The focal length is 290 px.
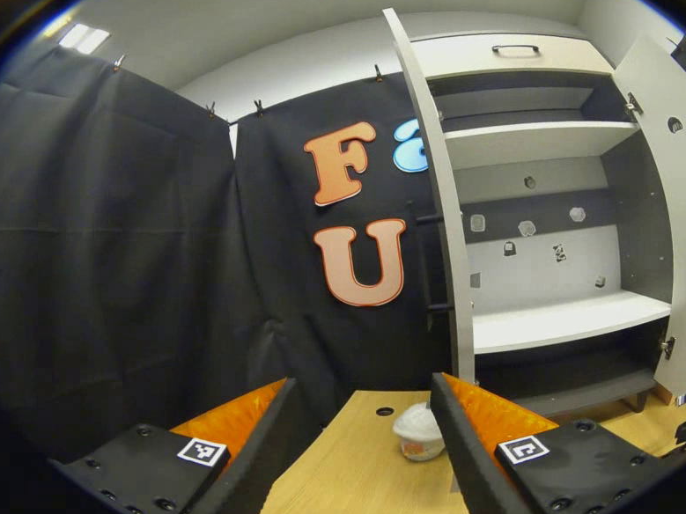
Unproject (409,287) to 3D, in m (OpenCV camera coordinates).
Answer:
(0.198, 0.103, 0.814)

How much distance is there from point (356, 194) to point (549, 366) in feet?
2.63

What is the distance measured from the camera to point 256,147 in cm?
102.1

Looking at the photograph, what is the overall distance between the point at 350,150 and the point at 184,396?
0.99m

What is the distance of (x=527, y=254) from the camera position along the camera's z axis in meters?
0.65

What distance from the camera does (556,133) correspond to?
0.41 metres

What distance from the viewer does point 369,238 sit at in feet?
2.76

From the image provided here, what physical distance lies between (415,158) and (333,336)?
2.289 ft

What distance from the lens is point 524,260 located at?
0.65m

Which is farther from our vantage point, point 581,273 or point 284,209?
point 284,209

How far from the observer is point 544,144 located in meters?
0.48

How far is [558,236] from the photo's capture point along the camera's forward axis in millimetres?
608

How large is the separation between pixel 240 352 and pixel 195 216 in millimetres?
518

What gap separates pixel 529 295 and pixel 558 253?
15.9cm

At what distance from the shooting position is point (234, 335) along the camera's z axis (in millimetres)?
839

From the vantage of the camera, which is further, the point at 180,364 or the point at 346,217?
the point at 346,217

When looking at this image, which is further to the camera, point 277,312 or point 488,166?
point 277,312

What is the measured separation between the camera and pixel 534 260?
0.64 metres

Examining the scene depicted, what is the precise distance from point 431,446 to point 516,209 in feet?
2.25

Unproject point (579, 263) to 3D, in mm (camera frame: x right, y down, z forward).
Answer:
(658, 25, 586)

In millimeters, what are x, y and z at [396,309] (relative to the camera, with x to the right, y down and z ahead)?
(163, 183, 836)
